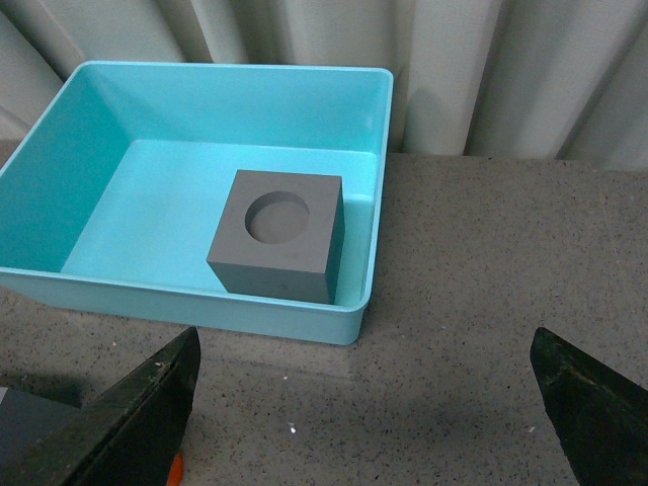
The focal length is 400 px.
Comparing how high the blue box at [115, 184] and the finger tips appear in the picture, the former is higher.
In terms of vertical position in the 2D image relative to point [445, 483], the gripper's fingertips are further up.
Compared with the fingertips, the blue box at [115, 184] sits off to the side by 24.3 centimetres to the left.
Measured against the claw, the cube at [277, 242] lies left.
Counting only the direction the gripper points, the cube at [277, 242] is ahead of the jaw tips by 19.4 centimetres.
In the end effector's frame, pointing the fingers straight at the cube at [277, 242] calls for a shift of 4.4 centimetres to the left and 8.1 centimetres down.
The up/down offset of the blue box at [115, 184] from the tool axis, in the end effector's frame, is 9.4 centimetres down.
